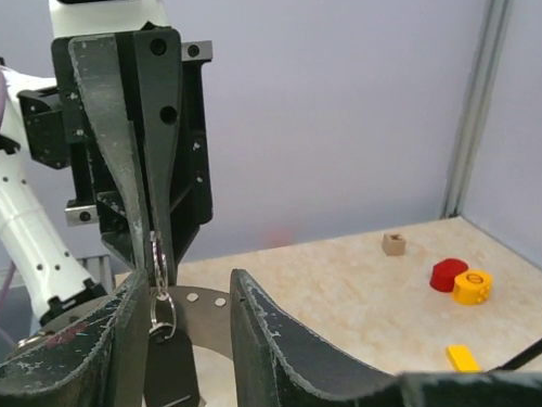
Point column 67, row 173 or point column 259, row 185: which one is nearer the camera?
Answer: point column 67, row 173
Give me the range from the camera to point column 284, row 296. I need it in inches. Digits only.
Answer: 30.0
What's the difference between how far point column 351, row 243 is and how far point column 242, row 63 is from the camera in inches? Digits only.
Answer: 5.6
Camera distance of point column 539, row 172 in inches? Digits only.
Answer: 34.6
